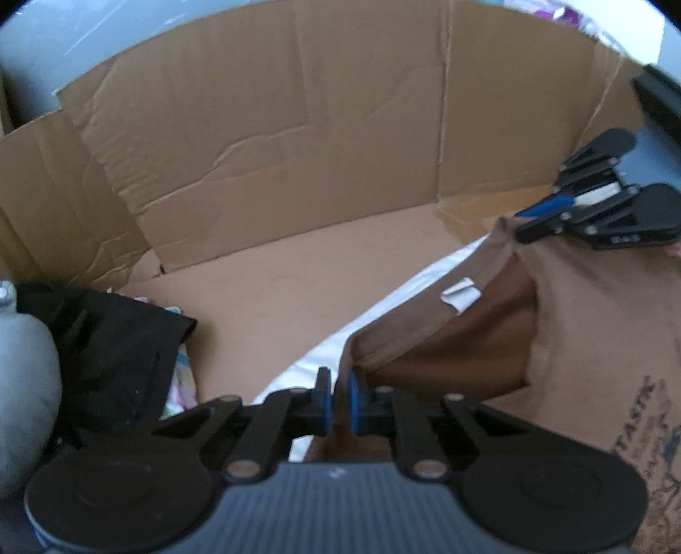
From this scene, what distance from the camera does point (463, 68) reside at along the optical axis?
19.9cm

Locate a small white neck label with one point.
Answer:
(460, 294)

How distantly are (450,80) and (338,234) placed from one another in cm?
17.4

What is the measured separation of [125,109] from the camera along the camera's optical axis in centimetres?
15.1

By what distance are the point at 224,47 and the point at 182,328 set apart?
0.195 metres

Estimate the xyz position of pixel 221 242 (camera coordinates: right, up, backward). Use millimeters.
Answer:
(-102, 31, -262)

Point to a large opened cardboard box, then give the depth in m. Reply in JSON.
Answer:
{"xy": [276, 178], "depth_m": 0.236}

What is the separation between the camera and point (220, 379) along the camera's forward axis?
0.825 ft

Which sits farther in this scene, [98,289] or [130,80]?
[98,289]

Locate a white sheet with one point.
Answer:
(364, 319)

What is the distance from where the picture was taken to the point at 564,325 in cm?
20.1

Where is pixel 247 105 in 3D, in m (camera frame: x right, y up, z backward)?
(-0.062, 0.116, -0.186)

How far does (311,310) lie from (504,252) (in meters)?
0.171

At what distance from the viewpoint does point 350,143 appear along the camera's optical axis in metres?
0.233

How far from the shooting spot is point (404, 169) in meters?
0.264

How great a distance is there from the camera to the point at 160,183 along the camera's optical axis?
0.663 feet

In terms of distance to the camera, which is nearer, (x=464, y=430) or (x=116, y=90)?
(x=464, y=430)

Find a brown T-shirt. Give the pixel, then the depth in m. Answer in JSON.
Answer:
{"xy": [598, 307], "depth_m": 0.205}

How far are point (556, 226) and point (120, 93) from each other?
0.987ft

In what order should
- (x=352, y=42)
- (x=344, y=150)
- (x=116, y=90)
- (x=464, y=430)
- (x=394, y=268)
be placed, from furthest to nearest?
(x=394, y=268) > (x=344, y=150) > (x=352, y=42) > (x=116, y=90) > (x=464, y=430)

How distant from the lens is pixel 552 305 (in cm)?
21.2
